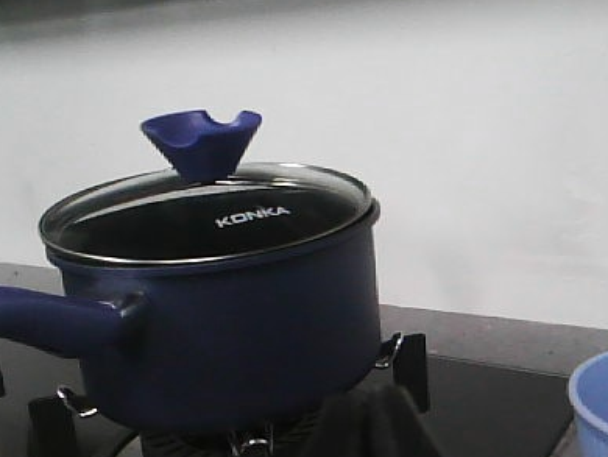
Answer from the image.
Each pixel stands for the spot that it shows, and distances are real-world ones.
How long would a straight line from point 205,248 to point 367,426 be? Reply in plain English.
Point 205,248 and point 367,426 are 0.246 meters apart.
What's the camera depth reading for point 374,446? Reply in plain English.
Relative to the camera, point 374,446 sits at a depth of 0.093 meters.
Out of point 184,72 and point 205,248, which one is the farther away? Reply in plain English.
Comparing point 205,248 and point 184,72, the more distant object is point 184,72.
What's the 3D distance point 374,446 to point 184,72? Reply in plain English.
From point 374,446 to point 184,72 it is 0.680 meters.
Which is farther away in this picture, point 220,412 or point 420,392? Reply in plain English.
Of the two, point 220,412 and point 420,392, the farther is point 420,392.
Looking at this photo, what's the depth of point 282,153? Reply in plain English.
The camera is separated from point 282,153 by 0.696 meters.
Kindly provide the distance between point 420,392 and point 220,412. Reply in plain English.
The direct distance between point 420,392 and point 220,412 works out to 0.146 meters.
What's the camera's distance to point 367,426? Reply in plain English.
The distance between the lens and point 367,426 is 0.098 meters.
